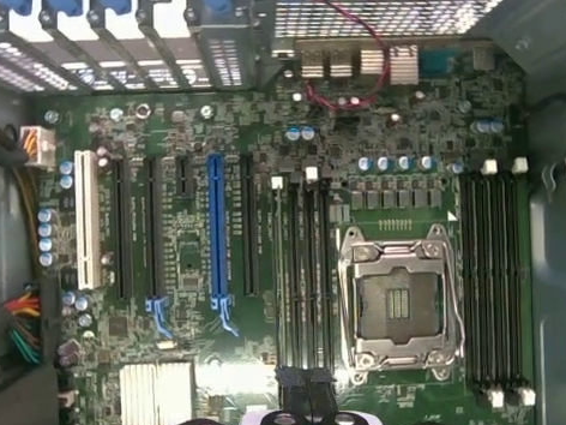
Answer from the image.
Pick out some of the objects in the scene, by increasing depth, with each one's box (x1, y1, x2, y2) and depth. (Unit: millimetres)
multicolored wire bundle: [5, 292, 41, 365]; 272 mm
white expansion slot: [74, 151, 102, 289]; 294 mm
blue expansion slot: [145, 298, 173, 340]; 294 mm
blue expansion slot: [207, 154, 239, 336]; 299 mm
black memory slot: [239, 155, 259, 295]; 302 mm
black memory slot: [110, 160, 134, 300]; 302 mm
black memory slot: [175, 156, 194, 198]; 303 mm
black memory slot: [144, 157, 165, 297]; 305 mm
black memory slot: [287, 182, 302, 367]; 305 mm
black memory slot: [302, 185, 320, 367]; 305 mm
black memory slot: [317, 181, 335, 371]; 307 mm

